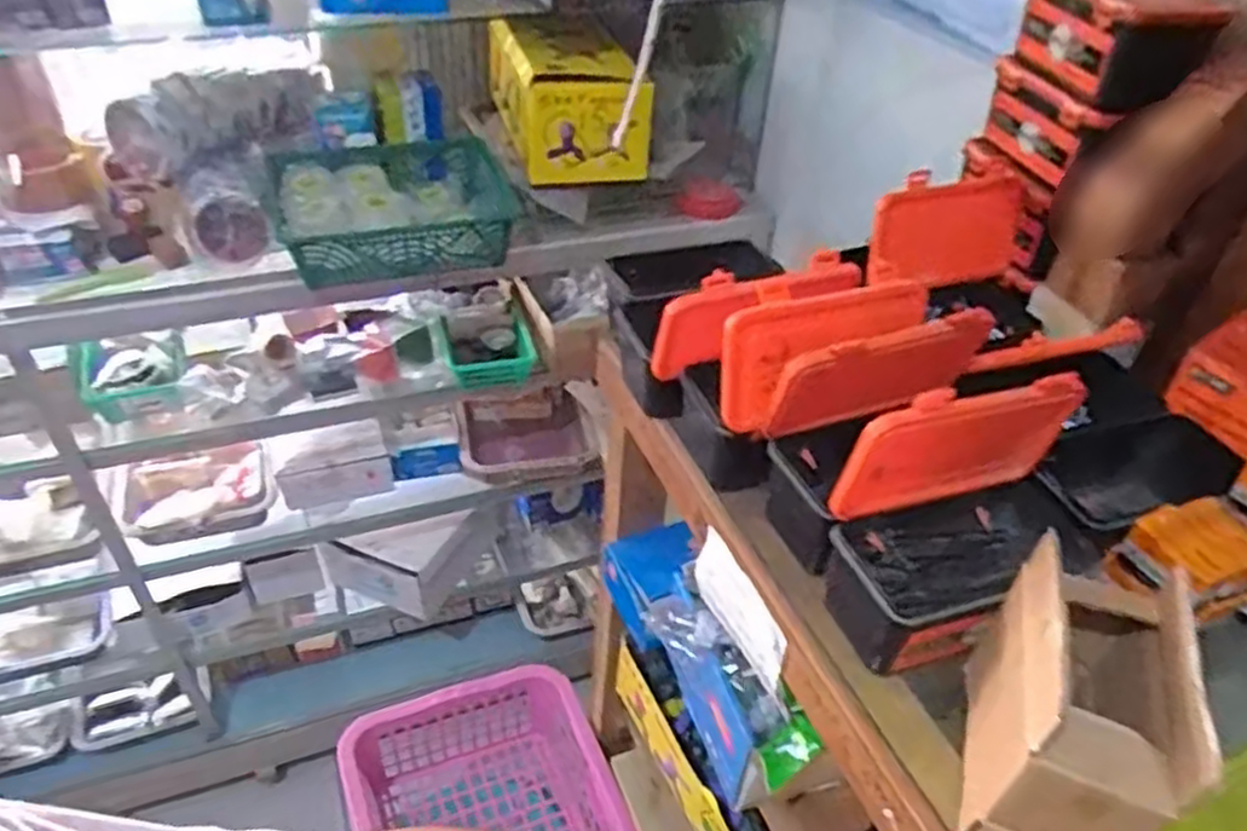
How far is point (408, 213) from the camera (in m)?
1.062
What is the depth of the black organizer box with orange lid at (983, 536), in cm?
48.4
